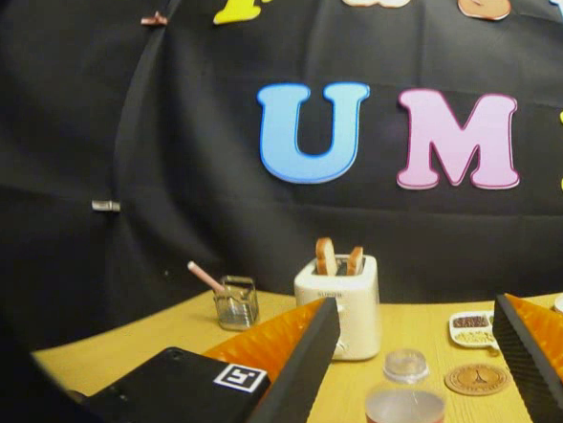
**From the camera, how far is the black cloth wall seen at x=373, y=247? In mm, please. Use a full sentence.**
Looking through the camera, the black cloth wall seen at x=373, y=247 is about 744 millimeters away.

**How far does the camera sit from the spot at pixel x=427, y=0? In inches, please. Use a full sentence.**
Measured from the camera, the spot at pixel x=427, y=0 is 27.2 inches away.

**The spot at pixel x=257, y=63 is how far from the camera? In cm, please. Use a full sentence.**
Seen from the camera, the spot at pixel x=257, y=63 lies at a depth of 81.9 centimeters.

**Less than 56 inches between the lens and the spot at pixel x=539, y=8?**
yes

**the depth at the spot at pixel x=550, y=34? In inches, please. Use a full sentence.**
Looking through the camera, the spot at pixel x=550, y=34 is about 23.1 inches away.

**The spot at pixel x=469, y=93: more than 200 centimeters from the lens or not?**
no

